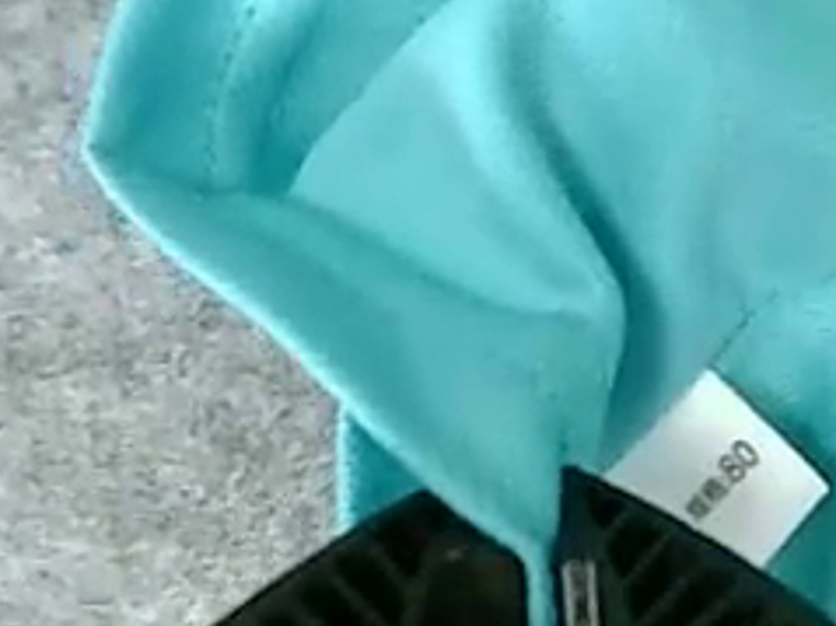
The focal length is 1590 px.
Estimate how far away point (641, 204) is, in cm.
14.8
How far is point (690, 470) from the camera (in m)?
0.158
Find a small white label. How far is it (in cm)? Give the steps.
Location: (725, 484)
Endpoints: (657, 420), (784, 541)
Size in pixels = √((784 − 657)² + (541 − 420)²) = 175 px
Real size ≈ 1.8 cm
Distance from the camera = focal length × real size / size in pixels = 1590 × 1.8 / 175 = 16.4 cm
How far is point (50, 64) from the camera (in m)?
0.160
